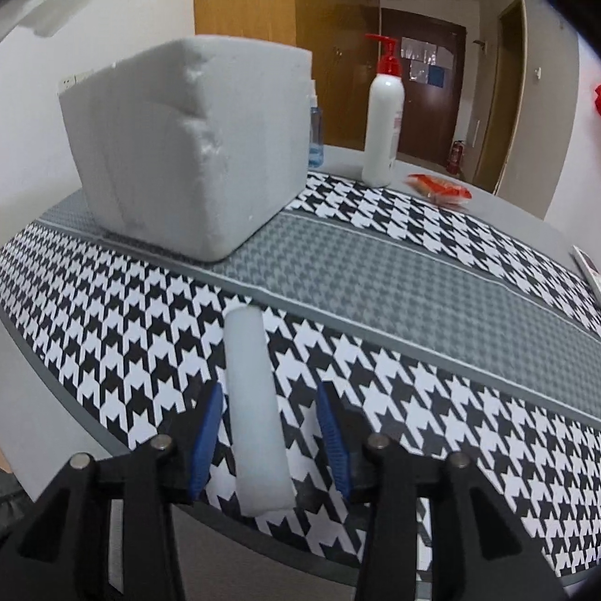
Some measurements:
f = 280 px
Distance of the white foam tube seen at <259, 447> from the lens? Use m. 0.116 metres
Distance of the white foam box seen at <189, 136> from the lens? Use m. 0.133 metres
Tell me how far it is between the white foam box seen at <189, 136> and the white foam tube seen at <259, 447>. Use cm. 16.5 centimetres
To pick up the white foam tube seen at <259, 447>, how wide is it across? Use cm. 2.3 centimetres
